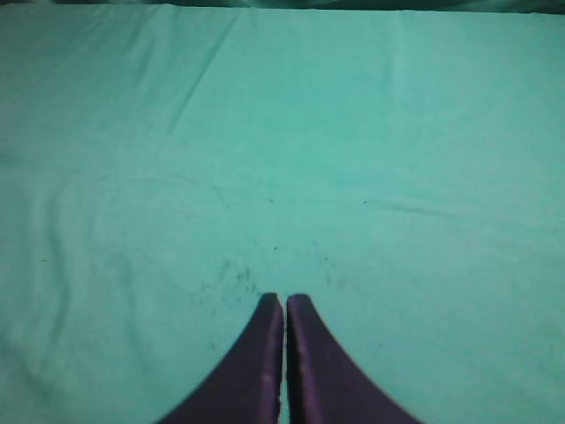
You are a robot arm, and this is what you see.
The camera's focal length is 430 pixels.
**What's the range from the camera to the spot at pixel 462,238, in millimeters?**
351 mm.

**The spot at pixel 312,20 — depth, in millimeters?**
604 mm.

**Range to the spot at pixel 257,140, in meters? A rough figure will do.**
0.46 m.

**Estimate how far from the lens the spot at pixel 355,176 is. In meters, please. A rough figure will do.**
0.41 m from the camera.

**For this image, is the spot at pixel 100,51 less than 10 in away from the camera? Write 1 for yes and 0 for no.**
0

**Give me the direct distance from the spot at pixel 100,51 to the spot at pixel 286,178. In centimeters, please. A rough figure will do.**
Approximately 38 cm.

